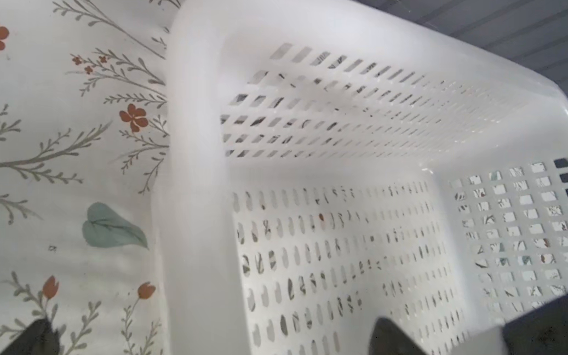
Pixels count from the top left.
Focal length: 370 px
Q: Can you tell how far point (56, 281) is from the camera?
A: 0.142 m
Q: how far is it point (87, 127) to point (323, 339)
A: 0.173 m
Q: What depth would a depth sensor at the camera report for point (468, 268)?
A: 0.359 m
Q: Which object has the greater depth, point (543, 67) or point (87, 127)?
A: point (543, 67)
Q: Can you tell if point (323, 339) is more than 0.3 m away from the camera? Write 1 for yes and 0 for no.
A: 0
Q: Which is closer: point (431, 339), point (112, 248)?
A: point (112, 248)
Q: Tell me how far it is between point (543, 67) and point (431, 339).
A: 0.447 m
